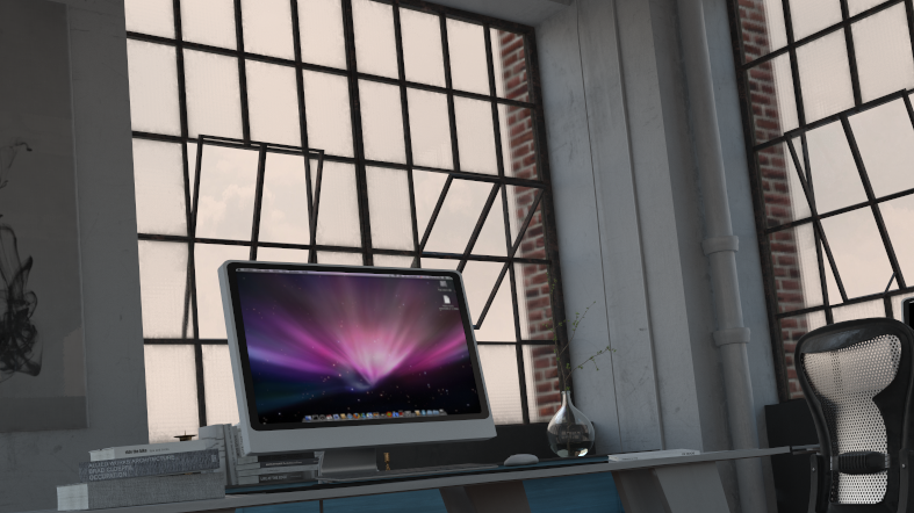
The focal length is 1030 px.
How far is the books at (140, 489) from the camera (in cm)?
203.2
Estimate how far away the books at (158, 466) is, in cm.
202.6
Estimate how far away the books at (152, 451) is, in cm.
204.4
